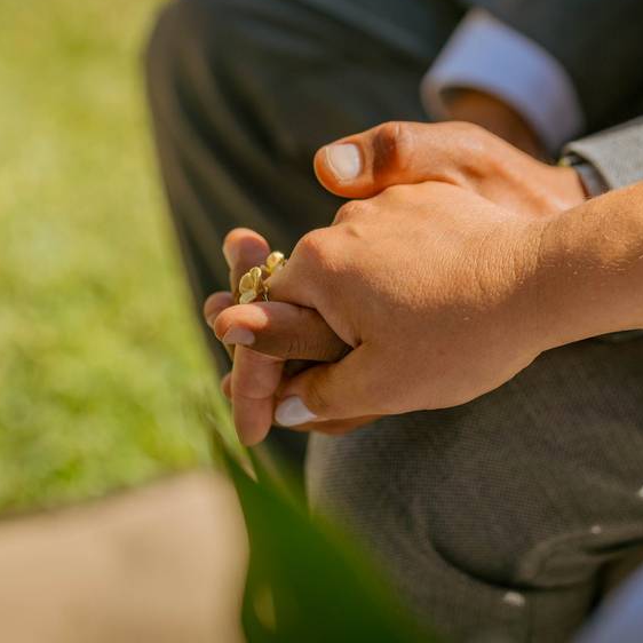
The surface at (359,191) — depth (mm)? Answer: 662 mm.
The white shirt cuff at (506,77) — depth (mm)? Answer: 852 mm.
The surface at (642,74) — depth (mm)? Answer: 866 mm.
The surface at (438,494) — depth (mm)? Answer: 657 mm.
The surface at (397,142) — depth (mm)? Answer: 659 mm.
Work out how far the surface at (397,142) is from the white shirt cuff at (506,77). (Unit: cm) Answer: 20.7 cm.
